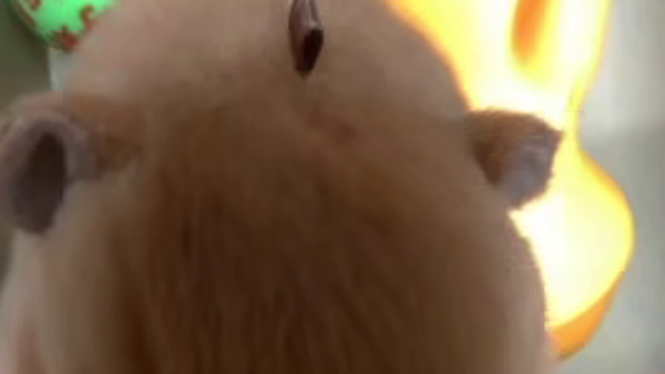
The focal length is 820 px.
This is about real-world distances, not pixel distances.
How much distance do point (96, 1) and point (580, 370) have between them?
0.167 m

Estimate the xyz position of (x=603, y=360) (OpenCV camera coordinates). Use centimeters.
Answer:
(8.0, 5.1, 23.9)

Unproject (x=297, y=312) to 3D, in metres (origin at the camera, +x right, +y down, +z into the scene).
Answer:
(-0.003, 0.012, 0.077)

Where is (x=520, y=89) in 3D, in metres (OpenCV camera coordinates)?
(0.039, -0.020, 0.174)

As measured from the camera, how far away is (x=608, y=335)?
9.44 inches

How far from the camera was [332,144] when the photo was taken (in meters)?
0.084

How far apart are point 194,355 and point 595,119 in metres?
0.192

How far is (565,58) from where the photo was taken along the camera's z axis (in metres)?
0.169

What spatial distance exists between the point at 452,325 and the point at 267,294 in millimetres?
18

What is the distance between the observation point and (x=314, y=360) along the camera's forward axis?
7.6cm

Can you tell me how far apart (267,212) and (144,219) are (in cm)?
1.3

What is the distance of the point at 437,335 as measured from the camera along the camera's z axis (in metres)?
0.079

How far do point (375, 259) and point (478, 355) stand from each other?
0.014 metres

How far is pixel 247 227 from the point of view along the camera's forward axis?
0.080m

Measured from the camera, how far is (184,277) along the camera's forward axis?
3.11 inches

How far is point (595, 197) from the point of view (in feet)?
0.612

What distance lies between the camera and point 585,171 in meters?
0.187
